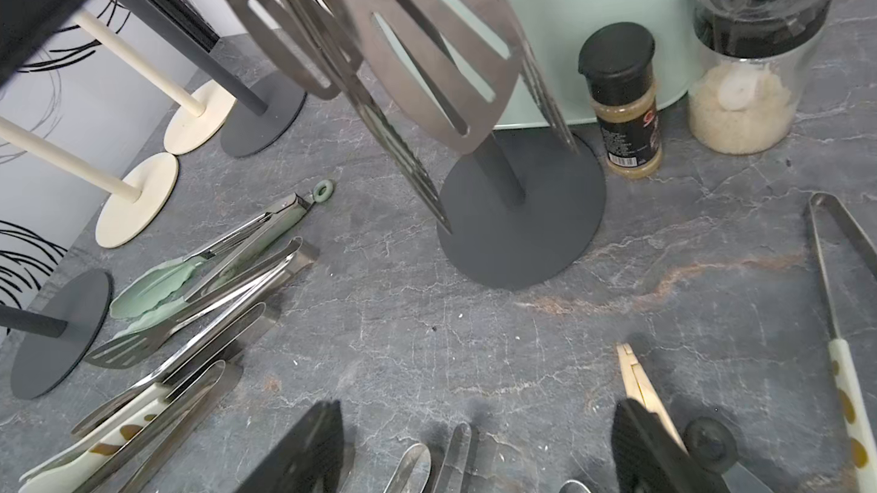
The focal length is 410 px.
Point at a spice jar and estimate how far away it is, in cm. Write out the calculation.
Position in the image: (618, 48)
Opposite edges: (591, 103), (655, 98)
Size in pixels = √((655 − 591)² + (103 − 98)²) = 64 px
True size ≈ 3.7 cm
Distance from the camera = focal length × true size ÷ size in pixels = 410 × 3.7 ÷ 64 = 23.7 cm
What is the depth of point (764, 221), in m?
0.255
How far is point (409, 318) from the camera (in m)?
0.317
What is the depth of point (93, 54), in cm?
64.1
